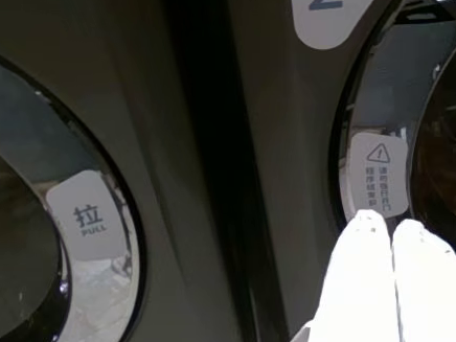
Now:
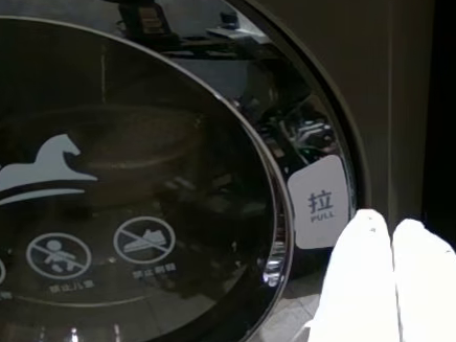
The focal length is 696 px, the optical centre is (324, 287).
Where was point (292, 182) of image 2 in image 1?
[50, 197]
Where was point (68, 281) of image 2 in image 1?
out of view
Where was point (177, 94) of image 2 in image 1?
out of view
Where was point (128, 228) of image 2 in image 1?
out of view
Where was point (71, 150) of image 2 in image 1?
out of view
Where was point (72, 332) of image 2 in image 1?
out of view
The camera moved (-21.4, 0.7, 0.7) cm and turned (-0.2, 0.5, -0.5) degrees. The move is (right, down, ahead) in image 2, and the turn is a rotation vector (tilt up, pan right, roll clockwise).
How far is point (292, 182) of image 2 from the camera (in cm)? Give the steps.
In image 1: (50, 197)
Lens distortion: small
Corrected for the turn = (50, 197) rotated by (0.2, -0.5, 0.5) degrees = (44, 192)
Parallax in x = 44 - 292 = -248 px
Pixels from centre = 44 - 324 = -280 px
Depth = (focal length * move right - pixels from centre * move ahead) / parallax = (696 * (-21.4) - (-280) * 0.7) / (-248) = (-14894.4 - (-196)) / (-248) = -14698.4 / (-248) = 59.3 cm
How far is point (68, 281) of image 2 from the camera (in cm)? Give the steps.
In image 1: out of view, so can't triangulate
Depth: about 63.8 cm
